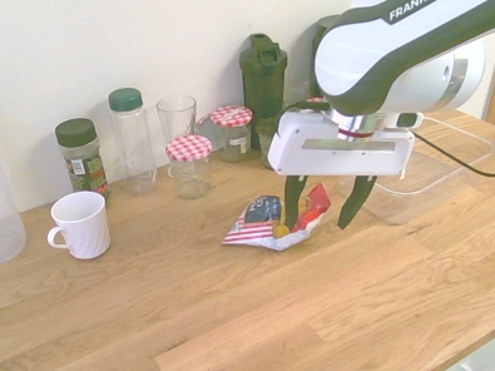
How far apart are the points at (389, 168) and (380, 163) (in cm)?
1.9
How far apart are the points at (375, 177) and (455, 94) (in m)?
0.212
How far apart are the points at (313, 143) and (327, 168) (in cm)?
4.5
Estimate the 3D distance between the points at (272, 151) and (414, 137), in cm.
19.1
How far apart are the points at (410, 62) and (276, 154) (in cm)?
23.9
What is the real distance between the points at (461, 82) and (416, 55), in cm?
11.4
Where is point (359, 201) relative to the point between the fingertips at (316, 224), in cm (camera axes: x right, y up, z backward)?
5.8, 3.5, 2.2
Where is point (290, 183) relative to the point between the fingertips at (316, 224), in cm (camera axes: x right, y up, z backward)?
-4.6, 5.8, 5.1
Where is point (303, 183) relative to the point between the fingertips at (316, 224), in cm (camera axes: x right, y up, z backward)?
-2.9, 5.7, 6.7
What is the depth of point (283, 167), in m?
0.639
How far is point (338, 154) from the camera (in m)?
0.650
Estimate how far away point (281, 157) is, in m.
0.629
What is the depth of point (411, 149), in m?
0.672
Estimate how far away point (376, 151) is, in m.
0.663
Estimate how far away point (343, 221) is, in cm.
74.2
